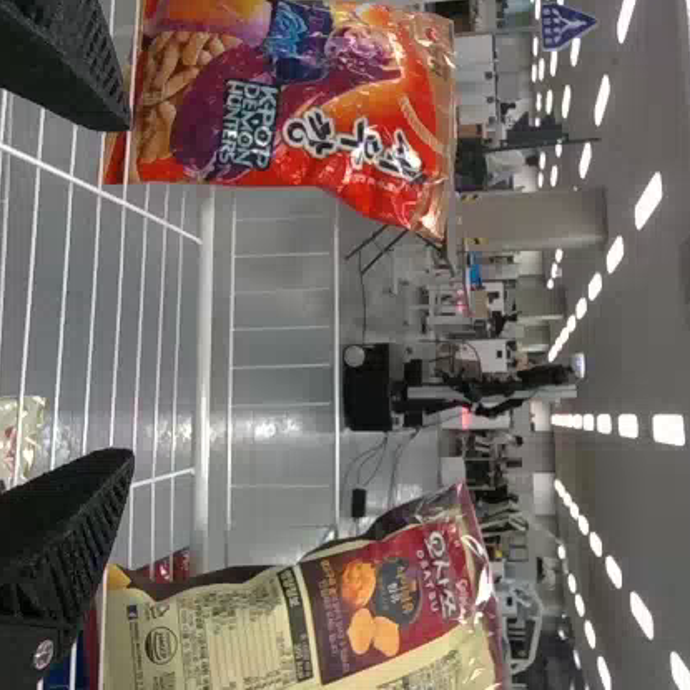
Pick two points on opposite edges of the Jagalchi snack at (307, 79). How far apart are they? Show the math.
Actual span ≈ 20.4 cm
Opposite edges: (139, 50), (455, 105)
Span in pixels = √((455 - 139)² + (105 - 50)²) = 321 px
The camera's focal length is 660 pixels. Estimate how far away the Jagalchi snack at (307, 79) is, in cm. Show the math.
Distance = focal length × actual span / span in pixels = 660 × 20.4 / 321 = 41.9 cm
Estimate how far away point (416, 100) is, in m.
0.43
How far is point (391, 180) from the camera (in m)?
0.42
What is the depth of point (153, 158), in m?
0.38
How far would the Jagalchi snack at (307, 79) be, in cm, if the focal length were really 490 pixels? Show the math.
Distance = focal length × actual span / span in pixels = 490 × 20.4 / 321 = 31.1 cm
